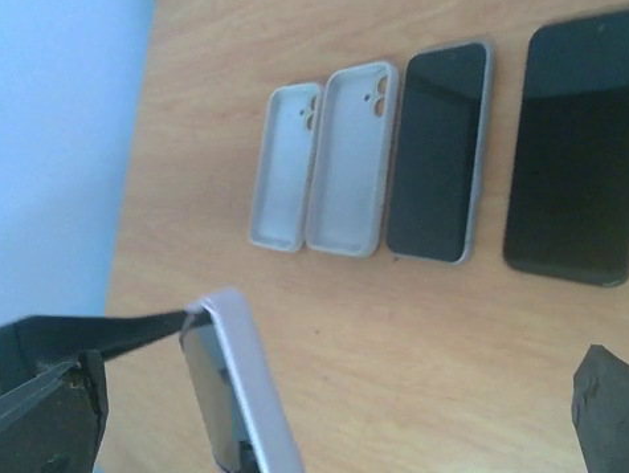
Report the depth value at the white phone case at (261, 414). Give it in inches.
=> Around 7.1 inches.
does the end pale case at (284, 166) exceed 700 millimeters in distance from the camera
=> Nope.
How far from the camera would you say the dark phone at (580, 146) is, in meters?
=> I'd say 0.275 meters.
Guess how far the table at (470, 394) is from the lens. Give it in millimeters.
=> It's 320 millimeters away.
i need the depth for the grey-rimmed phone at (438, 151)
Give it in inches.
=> Roughly 13.6 inches from the viewpoint.
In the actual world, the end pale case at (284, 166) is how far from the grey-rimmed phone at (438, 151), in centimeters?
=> Around 17.8 centimeters.
